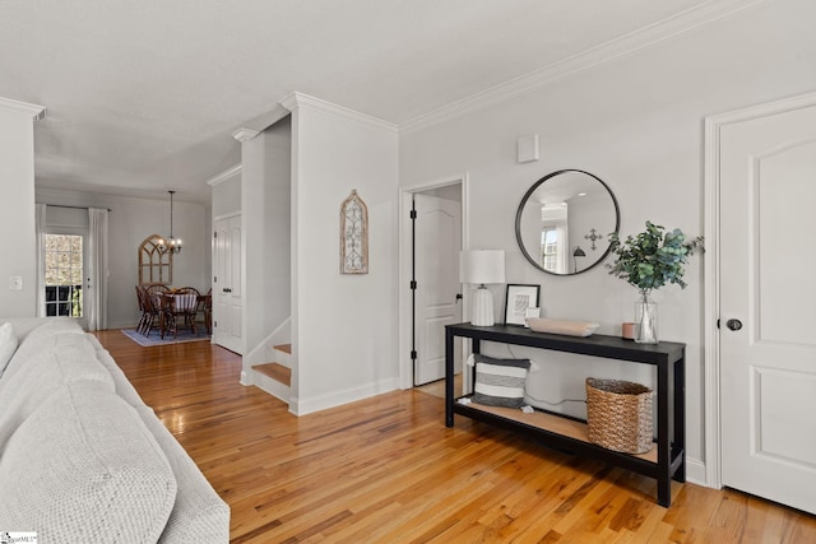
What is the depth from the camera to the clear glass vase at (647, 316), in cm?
246.5
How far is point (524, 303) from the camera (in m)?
3.240
